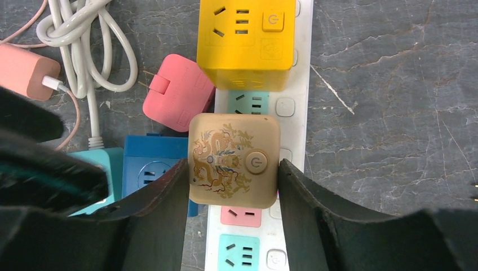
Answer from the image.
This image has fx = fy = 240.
Q: Seen from the wrist camera, is moving the pink plug located at (177, 101) toward the white power strip a move to the right or to the left?
A: right
Q: Look at the pink plug located at (177, 101). Is the yellow cube plug located at (248, 42) farther from the camera than that, or closer?
A: closer
Q: From what you can see on screen, is the pink plug located at (177, 101) up or down from the yellow cube plug located at (248, 42)?
A: down
Q: Image question: is the white power strip up or down from the yellow cube plug located at (248, 42)?
A: down
Q: Is 27 mm forward too short, in the sense that the gripper's fingertips would stop short of the white power strip? Write 1 for yes and 0 for no.
A: 1
